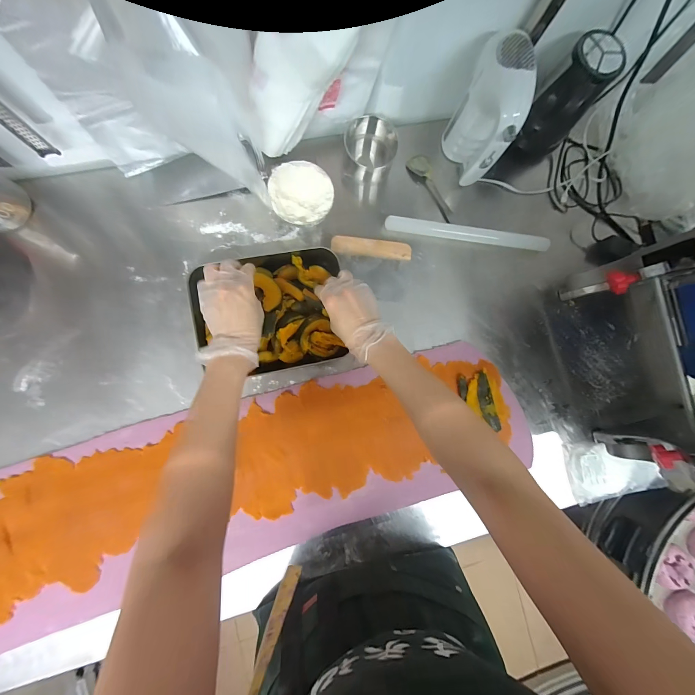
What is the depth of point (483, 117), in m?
0.47
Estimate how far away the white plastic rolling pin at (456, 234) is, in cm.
57.2
